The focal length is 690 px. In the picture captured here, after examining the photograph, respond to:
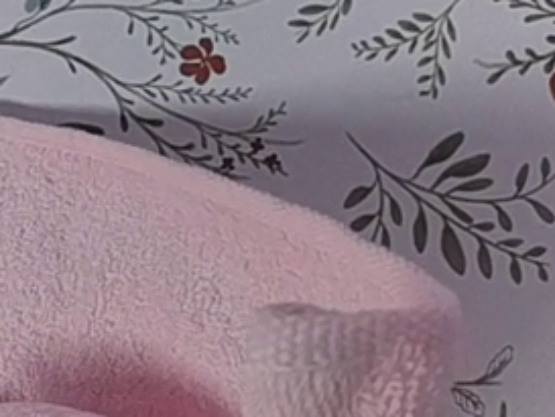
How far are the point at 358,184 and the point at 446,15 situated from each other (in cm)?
5.5

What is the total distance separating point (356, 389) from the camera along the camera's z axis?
0.090 metres

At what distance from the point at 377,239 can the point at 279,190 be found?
31 mm

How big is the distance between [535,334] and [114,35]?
157mm

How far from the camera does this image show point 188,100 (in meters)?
0.207

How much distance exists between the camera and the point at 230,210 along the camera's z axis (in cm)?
19.8

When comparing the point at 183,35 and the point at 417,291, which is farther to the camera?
the point at 183,35

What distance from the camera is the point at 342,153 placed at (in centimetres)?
19.6

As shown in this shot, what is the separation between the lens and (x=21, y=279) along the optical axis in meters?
0.215

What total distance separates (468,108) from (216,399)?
0.360 feet

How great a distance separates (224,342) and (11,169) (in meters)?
0.091

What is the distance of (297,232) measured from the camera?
7.57 inches

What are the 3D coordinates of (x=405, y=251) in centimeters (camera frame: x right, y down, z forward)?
(3.5, 1.2, 19.0)

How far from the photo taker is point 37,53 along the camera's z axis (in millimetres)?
220

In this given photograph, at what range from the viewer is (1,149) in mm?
220

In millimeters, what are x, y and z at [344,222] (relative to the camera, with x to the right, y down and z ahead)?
(19, 4, 194)

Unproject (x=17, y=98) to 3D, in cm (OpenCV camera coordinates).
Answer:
(-8.8, -3.5, 22.1)

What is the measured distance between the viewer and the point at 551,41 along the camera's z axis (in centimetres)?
18.3

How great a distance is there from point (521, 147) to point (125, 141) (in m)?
0.118
